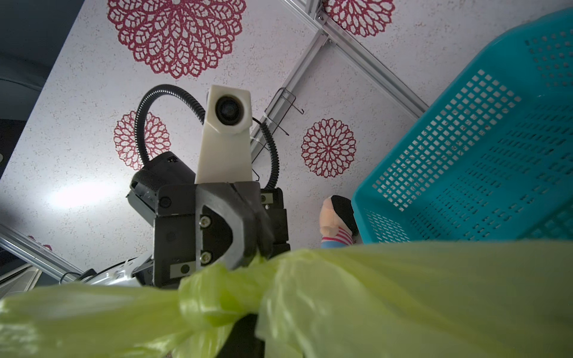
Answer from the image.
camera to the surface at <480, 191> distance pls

31.2 cm.

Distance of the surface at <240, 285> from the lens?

7.5 cm.

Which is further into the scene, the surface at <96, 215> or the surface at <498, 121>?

The surface at <96, 215>.

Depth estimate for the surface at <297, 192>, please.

64.1 cm.

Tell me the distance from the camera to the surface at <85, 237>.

65.2 cm.

